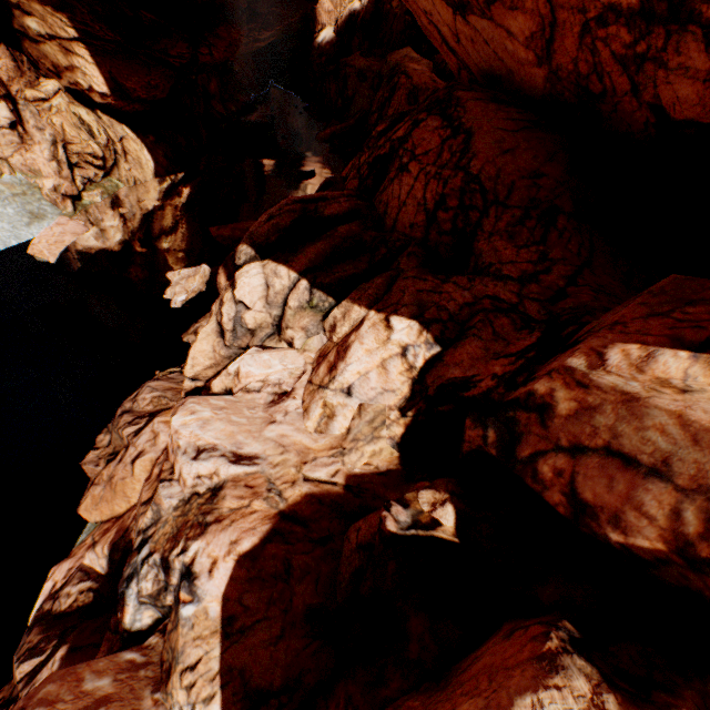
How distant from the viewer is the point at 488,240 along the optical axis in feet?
25.1

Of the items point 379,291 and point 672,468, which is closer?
point 672,468

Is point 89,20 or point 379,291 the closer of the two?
point 379,291

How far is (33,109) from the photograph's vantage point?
18.8m

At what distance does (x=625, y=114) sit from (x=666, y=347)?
6042 mm

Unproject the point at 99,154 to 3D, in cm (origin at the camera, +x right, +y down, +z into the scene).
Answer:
(-1500, -1175, 2083)

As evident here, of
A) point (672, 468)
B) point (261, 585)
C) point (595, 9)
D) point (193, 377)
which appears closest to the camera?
point (672, 468)

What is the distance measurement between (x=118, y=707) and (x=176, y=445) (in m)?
3.33

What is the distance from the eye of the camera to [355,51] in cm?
4278

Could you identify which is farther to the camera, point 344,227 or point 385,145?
point 385,145

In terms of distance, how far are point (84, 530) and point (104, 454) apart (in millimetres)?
2030

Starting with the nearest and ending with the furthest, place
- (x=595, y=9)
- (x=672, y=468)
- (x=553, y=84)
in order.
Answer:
(x=672, y=468), (x=595, y=9), (x=553, y=84)

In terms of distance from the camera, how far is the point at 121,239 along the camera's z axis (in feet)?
61.7

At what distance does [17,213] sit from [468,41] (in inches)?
857

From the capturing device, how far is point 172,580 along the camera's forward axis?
4.81 meters

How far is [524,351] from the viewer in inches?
225

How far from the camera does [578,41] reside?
635cm

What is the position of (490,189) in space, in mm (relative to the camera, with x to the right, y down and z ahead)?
(2997, -3657, 7828)

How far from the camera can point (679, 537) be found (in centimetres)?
268

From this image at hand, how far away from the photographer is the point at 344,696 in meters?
3.48

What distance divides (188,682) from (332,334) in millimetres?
6329

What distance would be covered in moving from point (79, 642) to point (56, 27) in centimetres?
2675

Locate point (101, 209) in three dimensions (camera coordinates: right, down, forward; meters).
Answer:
(-14.76, -8.49, 20.67)
